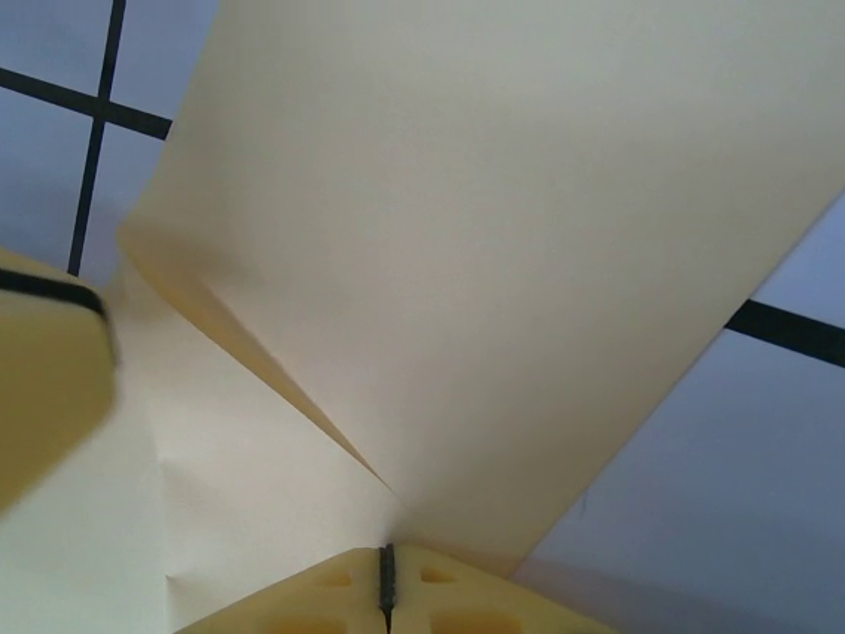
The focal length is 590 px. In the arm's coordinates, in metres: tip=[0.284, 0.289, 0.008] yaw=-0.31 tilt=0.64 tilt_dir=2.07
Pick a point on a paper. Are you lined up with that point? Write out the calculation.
Paper: at (497, 268)
Spot straight below the gripper: (396, 575)
Error right in the image ≈ 0.019 m
Error up in the image ≈ 0.047 m
Image right, in the arm's axes = (cos(yaw), sin(yaw)) = (cos(-0.31), sin(-0.31)) = (0.952, -0.305)
Image up, in the arm's axes = (-sin(yaw), cos(yaw)) = (0.305, 0.952)
Move = error right × image right + error up × image up = 0.019 × (0.952, -0.305) + 0.047 × (0.305, 0.952) = (0.032, 0.039) m
New position = tip + move = (0.284, 0.289) + (0.032, 0.039) = (0.316, 0.328) m
Length of the move = √(0.032² + 0.039²) = 0.050 m
Lined up (within 0.02 m)? 0.050 ≥ 0.02, so no
